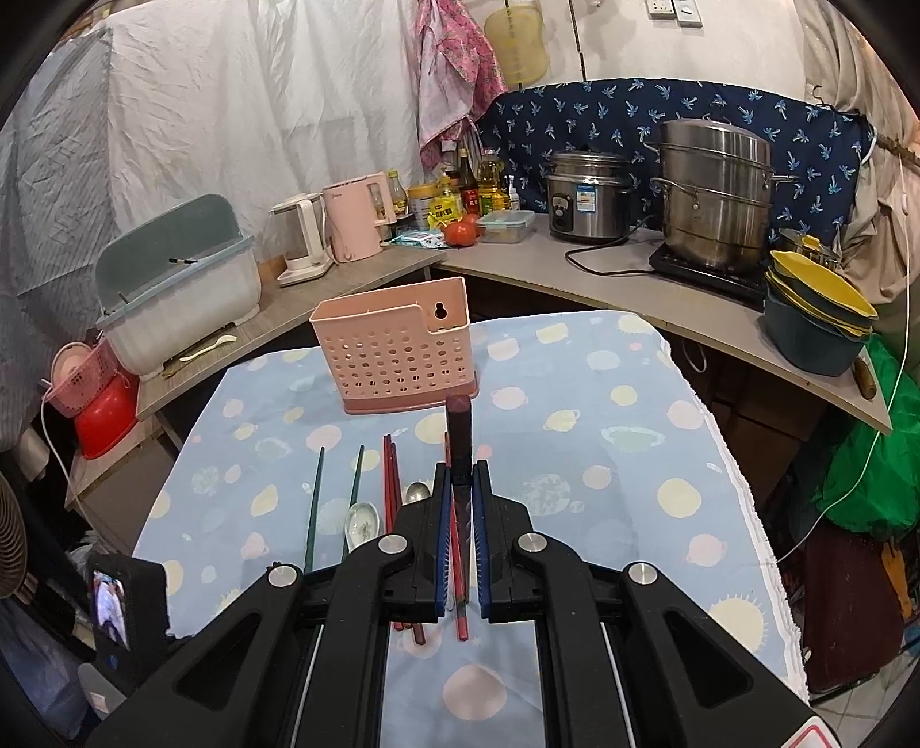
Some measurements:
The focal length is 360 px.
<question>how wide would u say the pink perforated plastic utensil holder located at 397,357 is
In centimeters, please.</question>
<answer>18.2 cm</answer>
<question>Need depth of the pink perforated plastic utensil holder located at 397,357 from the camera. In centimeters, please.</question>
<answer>41.9 cm</answer>
